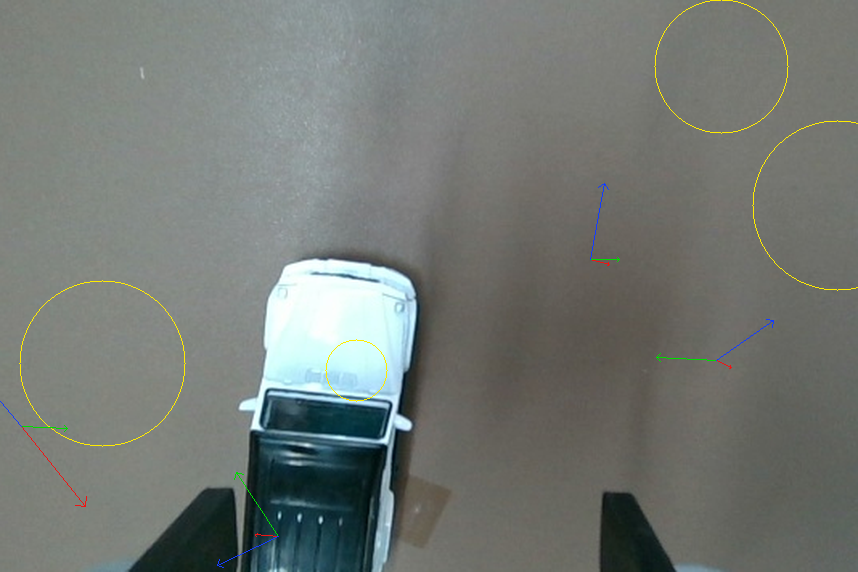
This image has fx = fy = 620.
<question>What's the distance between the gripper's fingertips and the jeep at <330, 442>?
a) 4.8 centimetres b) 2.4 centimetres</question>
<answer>a) 4.8 centimetres</answer>
